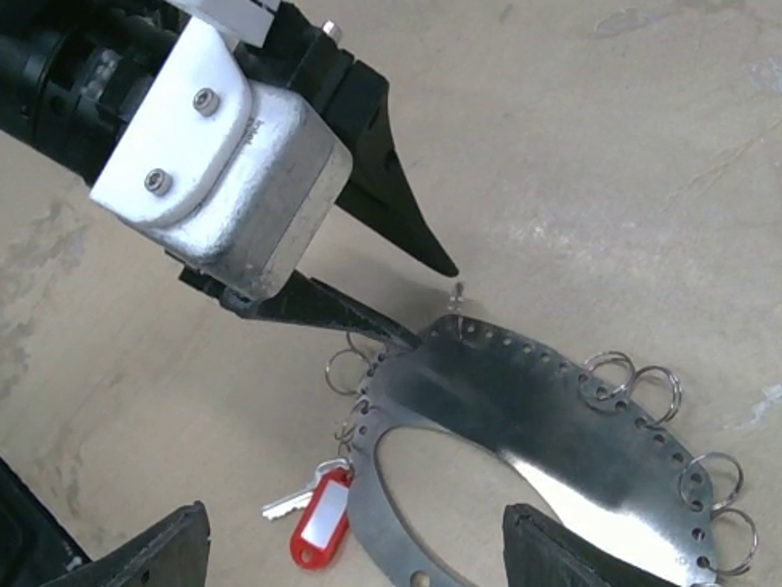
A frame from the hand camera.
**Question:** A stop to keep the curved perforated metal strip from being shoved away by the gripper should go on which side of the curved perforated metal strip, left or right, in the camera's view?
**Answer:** Right.

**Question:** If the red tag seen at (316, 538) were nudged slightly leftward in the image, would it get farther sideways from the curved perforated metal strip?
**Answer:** Yes.

